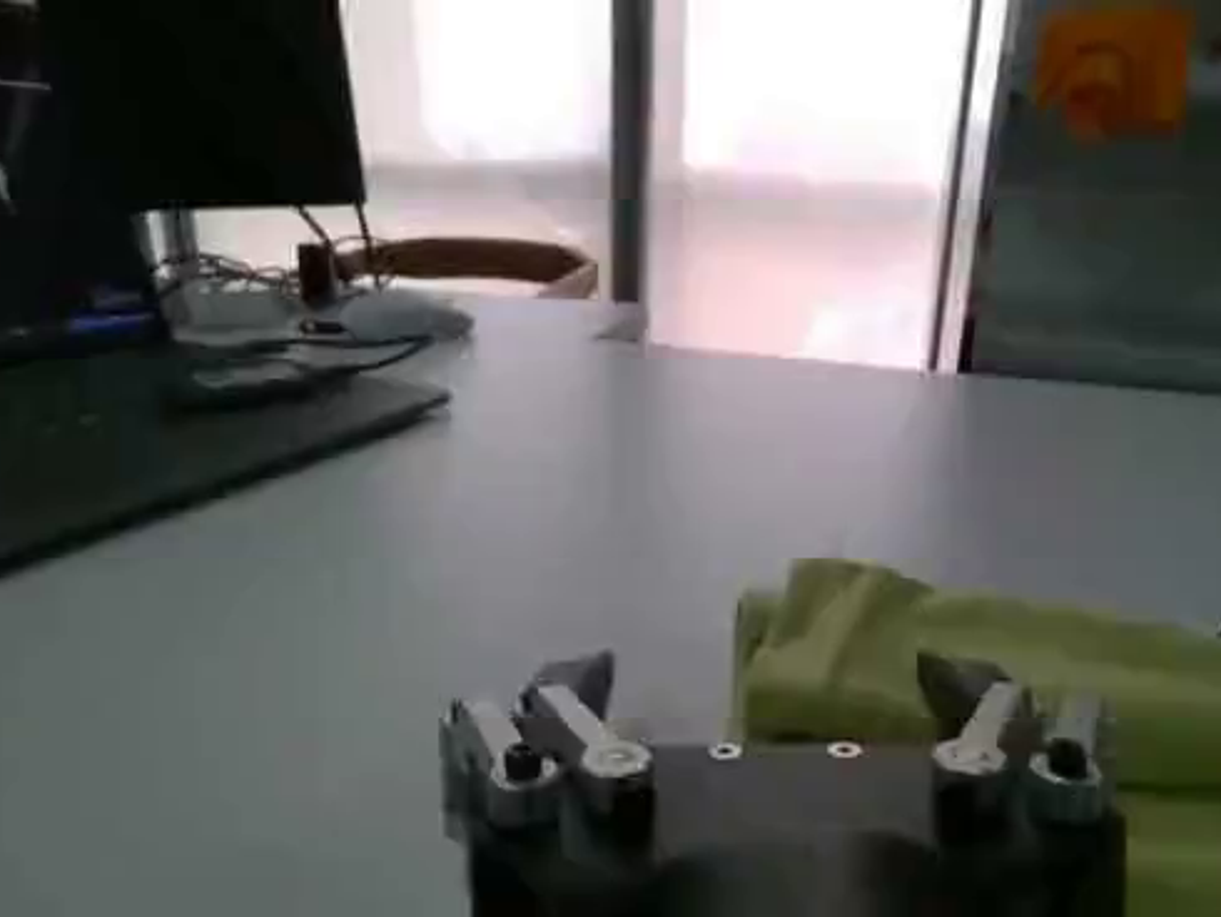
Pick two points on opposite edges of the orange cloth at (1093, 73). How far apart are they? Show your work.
Actual span ~ 17.9 cm
Endpoints: (1037, 73), (1187, 73)
Apparent span = 1187 - 1037 = 150 px
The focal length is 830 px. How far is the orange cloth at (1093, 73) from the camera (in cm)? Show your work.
Distance from the camera = focal length * actual span / apparent span = 830 * 17.9 / 150 = 99.0 cm
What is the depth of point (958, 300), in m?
1.11
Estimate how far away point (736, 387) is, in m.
0.58
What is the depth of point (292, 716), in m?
0.22
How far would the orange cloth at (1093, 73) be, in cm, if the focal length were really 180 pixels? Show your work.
Distance from the camera = focal length * actual span / apparent span = 180 * 17.9 / 150 = 21.5 cm
